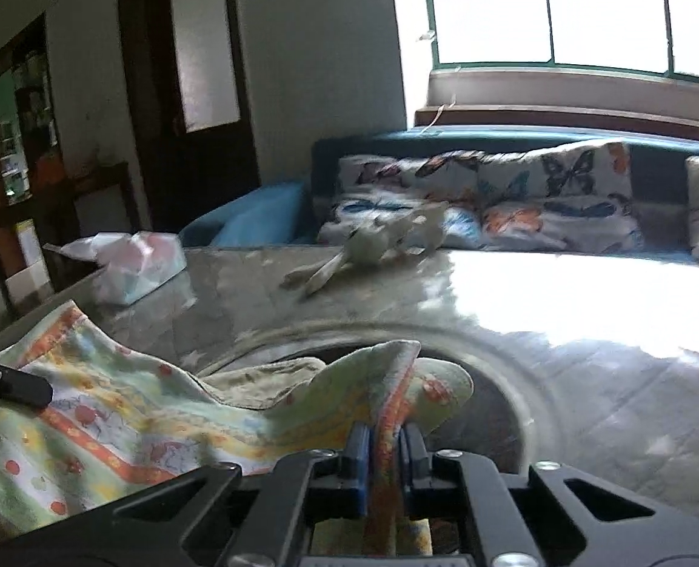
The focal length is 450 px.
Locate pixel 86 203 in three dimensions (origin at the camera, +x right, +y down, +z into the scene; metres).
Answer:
(-1.888, -0.603, 2.793)

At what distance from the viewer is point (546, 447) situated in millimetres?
250

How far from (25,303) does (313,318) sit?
3.527 metres

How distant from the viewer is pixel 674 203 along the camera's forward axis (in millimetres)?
1429

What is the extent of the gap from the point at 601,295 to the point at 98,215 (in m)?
3.168

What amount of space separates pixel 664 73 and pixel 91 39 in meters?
3.478

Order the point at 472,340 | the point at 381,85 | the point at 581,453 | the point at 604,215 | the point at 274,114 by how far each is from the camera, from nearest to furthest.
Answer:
1. the point at 581,453
2. the point at 472,340
3. the point at 604,215
4. the point at 381,85
5. the point at 274,114

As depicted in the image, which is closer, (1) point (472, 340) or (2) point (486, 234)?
(1) point (472, 340)

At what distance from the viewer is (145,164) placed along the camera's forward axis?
8.309 ft

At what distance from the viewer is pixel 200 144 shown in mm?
2568

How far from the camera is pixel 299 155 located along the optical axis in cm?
213.5

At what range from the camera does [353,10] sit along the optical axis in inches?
69.43

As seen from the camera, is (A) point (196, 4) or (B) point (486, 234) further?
(A) point (196, 4)

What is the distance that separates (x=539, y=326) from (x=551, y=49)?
7.975 ft

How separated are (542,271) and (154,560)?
0.516 meters

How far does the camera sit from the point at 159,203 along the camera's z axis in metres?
2.660

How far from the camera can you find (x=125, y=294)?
55.2cm

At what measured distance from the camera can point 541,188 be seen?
1.542 m

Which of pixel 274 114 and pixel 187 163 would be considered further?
pixel 187 163

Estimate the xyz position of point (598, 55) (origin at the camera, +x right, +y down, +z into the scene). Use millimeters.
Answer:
(1373, -1344, 2032)

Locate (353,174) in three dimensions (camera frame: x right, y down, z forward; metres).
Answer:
(0.014, -0.458, 1.845)

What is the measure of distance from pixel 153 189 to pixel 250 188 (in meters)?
0.699

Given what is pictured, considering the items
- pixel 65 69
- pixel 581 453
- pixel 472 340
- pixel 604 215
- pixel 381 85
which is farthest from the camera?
pixel 65 69
